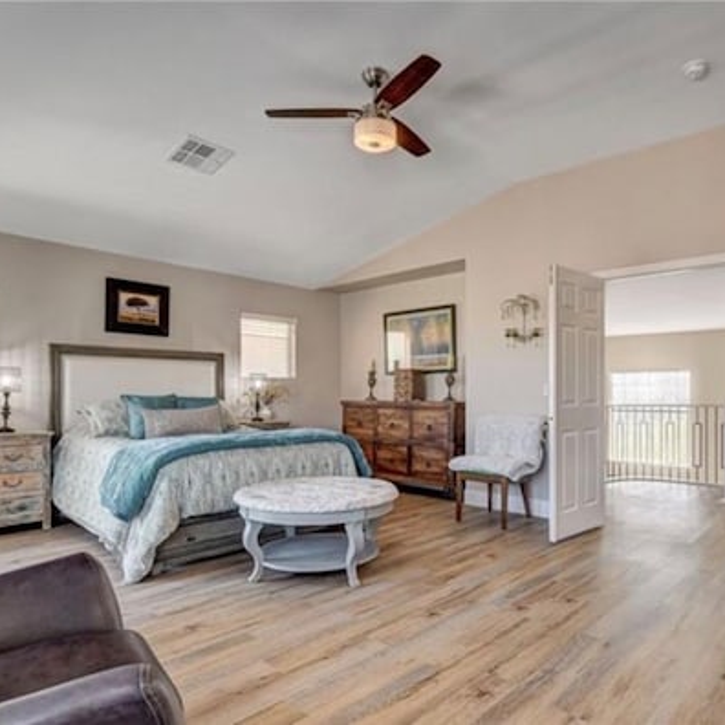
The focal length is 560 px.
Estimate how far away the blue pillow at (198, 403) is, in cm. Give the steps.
Endpoints: (177, 402), (219, 402)
Real size ≈ 40.2 cm
Size in the image = 219 - 177 = 42 px
Distance = focal length × real size / size in the image = 560 × 40.2 / 42 = 536.0 cm
